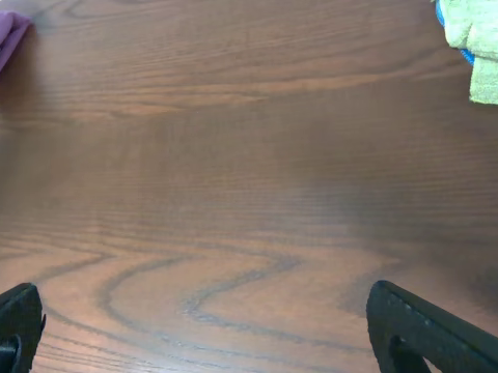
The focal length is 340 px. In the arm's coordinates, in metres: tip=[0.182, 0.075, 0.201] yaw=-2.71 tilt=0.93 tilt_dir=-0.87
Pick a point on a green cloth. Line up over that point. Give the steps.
Green cloth: pixel (489, 25)
Spot straight below the gripper: (287, 335)
Error right in the image ~ 0.198 m
Error up in the image ~ 0.239 m
Image right, in the arm's axes = (cos(yaw), sin(yaw)) = (cos(-2.71), sin(-2.71)) = (-0.908, -0.418)
Image up, in the arm's axes = (-sin(yaw), cos(yaw)) = (0.418, -0.908)
Move = error right * image right + error up * image up = 0.198 * (-0.908, -0.418) + 0.239 * (0.418, -0.908) = (-0.080, -0.300) m
Target = tip + move = (0.182, 0.075) + (-0.080, -0.300) = (0.102, -0.225) m
Distance to move = sqrt((-0.080)**2 + (-0.300)**2) = 0.310 m
Lined up to begin with (within 0.02 m)? 0.310 >= 0.02, so no
